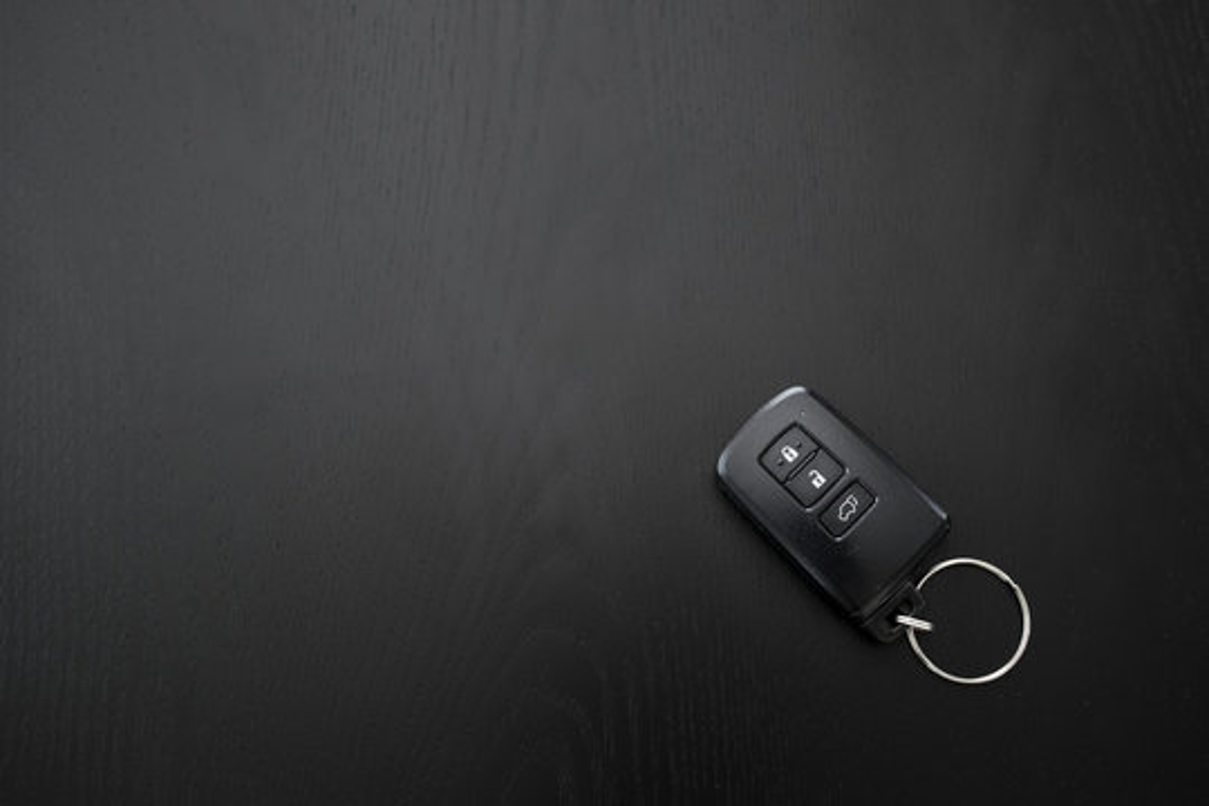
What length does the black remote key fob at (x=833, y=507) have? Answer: approximately 0.063 m
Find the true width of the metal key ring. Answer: approximately 0.031 m
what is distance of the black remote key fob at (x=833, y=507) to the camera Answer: approximately 0.349 m
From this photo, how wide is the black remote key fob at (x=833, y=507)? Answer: approximately 0.035 m
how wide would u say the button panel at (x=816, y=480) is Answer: approximately 0.014 m
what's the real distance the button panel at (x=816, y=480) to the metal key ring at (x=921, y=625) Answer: approximately 0.043 m
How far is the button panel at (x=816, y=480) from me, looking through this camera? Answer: approximately 0.352 m
